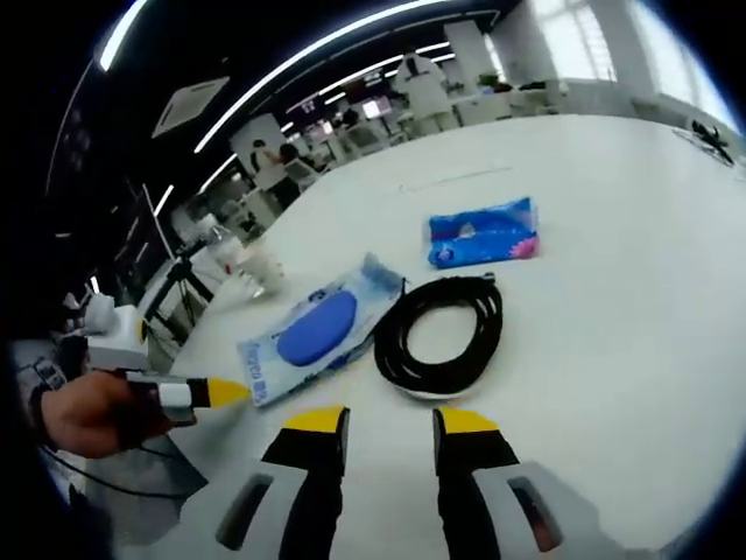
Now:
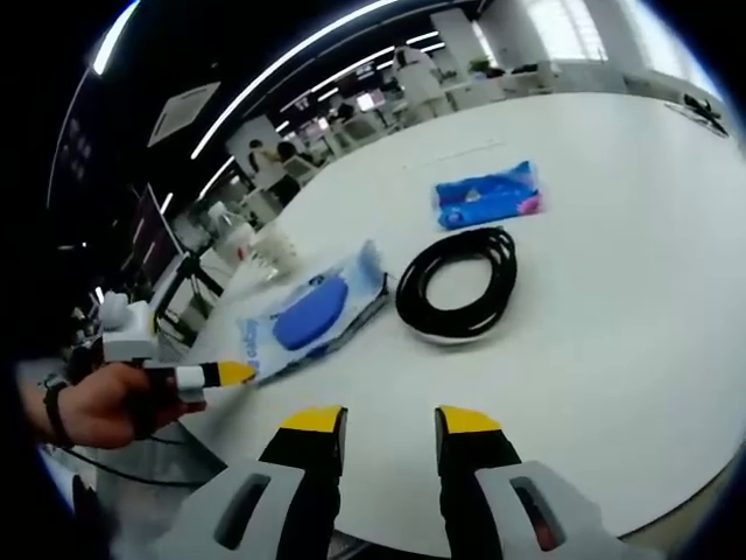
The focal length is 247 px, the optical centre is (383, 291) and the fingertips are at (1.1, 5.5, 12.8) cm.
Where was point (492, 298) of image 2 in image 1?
[474, 354]
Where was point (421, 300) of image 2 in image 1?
[401, 350]
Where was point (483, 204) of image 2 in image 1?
[477, 242]
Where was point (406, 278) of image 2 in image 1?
[384, 324]
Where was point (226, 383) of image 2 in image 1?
[216, 404]
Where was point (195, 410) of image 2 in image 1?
[184, 425]
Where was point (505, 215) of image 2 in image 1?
[498, 257]
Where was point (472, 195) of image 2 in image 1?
[466, 231]
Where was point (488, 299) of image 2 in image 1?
[471, 355]
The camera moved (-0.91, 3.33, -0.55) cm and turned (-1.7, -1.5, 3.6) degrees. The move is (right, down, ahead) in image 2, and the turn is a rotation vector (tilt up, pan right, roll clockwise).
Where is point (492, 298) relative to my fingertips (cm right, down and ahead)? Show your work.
In image 1: (474, 354)
Lens distortion: too large to triangulate
Estimated depth ≈ 17.2 cm
Right of the camera ≈ 8.1 cm
Down from the camera ≈ 0.5 cm
From the fingertips = (right, down, depth) - fingertips = (8.1, 0.5, 17.2) - (1.1, 5.5, 12.8) = (7.0, -5.0, 4.4) cm
Between the fingers? no
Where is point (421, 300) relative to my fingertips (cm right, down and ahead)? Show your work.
In image 1: (401, 350)
Lens distortion: small
Without the rotation = (401, 350) rotated by (1.7, 1.5, -3.6) degrees = (411, 341)
Disparity in y = 341 - 300 = 41 px
Pixels from centre = 341 - 291 = 50 px
Depth = (focal length · move down - pixels from centre · move ahead) / disparity = (247 · 3.33 - 50 · (-0.55)) / 41 = (822.51 - (-27.5)) / 41 = 850.01 / 41 = 20.7 cm
Right of the camera = (x - centre x) · depth / focal length = (421 - 383) · 20.7 / 247 = 3.2 cm
Down from the camera = (y - centre y) · depth / focal length = (300 - 291) · 20.7 / 247 = 0.8 cm
From the fingertips = (right, down, depth) - fingertips = (3.2, 0.8, 20.7) - (1.1, 5.5, 12.8) = (2.1, -4.7, 7.9) cm
Between the fingers? no
